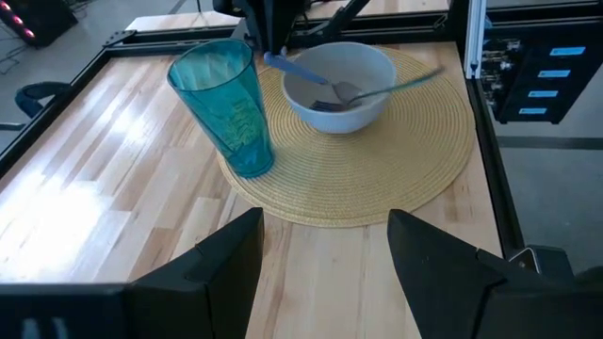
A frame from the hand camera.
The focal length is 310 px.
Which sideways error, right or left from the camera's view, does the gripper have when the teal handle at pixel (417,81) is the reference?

left

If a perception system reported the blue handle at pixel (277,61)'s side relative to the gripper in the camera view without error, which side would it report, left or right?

left

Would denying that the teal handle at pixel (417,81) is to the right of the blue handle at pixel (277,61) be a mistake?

yes

